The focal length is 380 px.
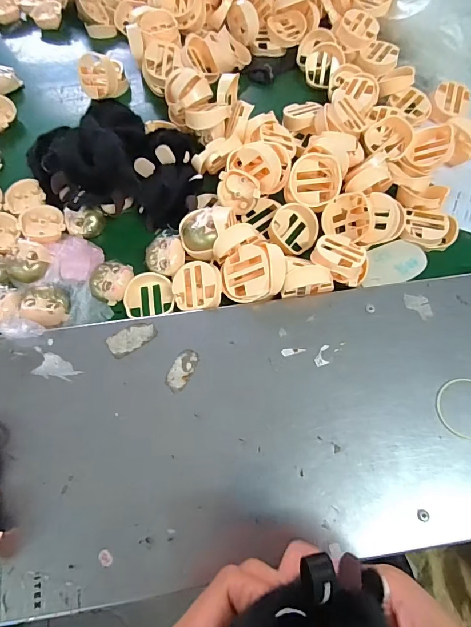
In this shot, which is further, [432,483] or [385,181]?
[385,181]

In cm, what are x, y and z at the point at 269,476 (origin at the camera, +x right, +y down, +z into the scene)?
(3.0, 14.3, 32.9)

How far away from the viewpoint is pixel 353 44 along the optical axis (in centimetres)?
54.1

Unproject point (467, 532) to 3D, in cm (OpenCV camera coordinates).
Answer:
(19.1, 18.0, 31.0)

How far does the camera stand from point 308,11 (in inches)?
21.74

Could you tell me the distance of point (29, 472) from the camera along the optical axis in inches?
13.03

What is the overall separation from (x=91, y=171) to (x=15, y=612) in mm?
402

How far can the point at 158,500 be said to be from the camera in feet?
1.051

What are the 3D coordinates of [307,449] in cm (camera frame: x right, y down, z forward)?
(6.5, 12.2, 33.7)

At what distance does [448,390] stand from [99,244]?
41.9cm

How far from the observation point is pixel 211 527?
1.025ft

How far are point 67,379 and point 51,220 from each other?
0.208 m

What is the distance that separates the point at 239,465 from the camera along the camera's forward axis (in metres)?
0.333

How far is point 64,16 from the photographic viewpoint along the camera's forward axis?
0.611 meters

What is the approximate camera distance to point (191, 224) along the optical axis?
1.344 feet

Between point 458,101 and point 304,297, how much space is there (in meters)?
0.377

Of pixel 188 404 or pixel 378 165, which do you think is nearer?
pixel 188 404

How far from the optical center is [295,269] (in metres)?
0.378

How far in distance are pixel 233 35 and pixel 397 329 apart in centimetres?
50.0

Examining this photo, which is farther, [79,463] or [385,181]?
[385,181]

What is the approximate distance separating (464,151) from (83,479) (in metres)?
0.557
